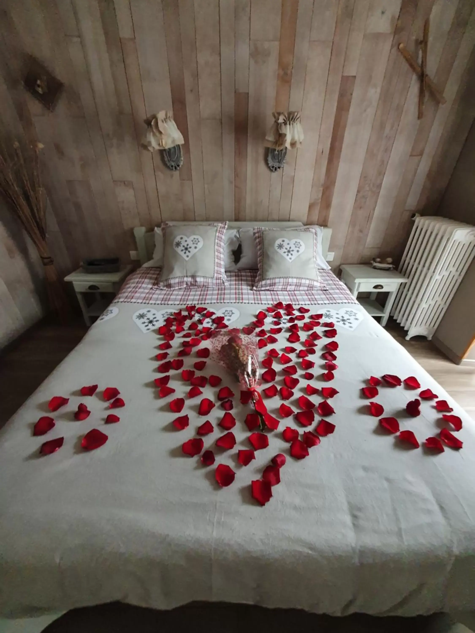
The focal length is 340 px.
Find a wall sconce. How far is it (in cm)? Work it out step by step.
Position in the image: (283, 137)
Endpoints: (270, 170), (293, 111)
Span in pixels = sqrt((293 - 270)**2 + (170 - 111)**2) = 63 px
Real span ~ 40.8 cm
Distance = focal length * real span / span in pixels = 340 * 40.8 / 63 = 220.2 cm
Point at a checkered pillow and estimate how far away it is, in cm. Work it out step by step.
Position in the image: (192, 255)
Endpoints: (163, 287), (223, 222)
Span in pixels = sqrt((223 - 163)**2 + (287 - 222)**2) = 88 px
Real span ~ 60.1 cm
Distance = focal length * real span / span in pixels = 340 * 60.1 / 88 = 232.2 cm
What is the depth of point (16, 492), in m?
1.16
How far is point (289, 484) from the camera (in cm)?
119.0
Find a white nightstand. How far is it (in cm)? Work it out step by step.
Position in the image: (372, 287)
Endpoints: (343, 264), (393, 302)
Span in pixels = sqrt((393 - 343)**2 + (302 - 264)**2) = 63 px
Real span ~ 49.2 cm
Distance = focal length * real span / span in pixels = 340 * 49.2 / 63 = 265.5 cm
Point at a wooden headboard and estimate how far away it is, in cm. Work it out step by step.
Position in the image: (149, 235)
Endpoints: (135, 241), (329, 230)
Span in pixels = sqrt((329 - 135)**2 + (241 - 230)**2) = 194 px
Real span ~ 153.8 cm
Distance = focal length * real span / span in pixels = 340 * 153.8 / 194 = 269.5 cm
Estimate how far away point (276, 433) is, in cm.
134.3
